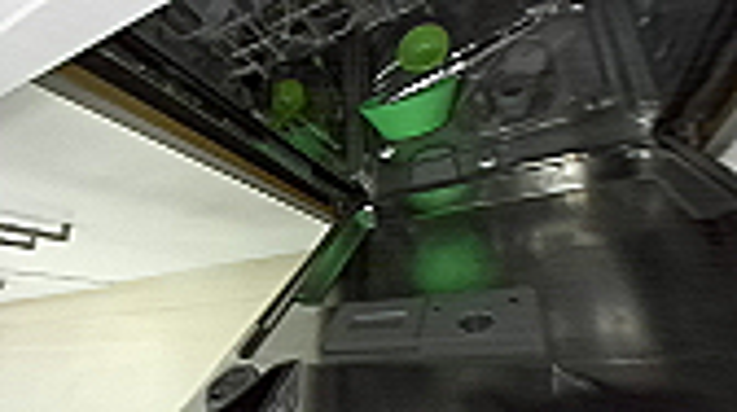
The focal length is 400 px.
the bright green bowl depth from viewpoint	661 millimeters
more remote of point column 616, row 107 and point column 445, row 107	point column 445, row 107
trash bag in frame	no
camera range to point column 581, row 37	596 millimeters
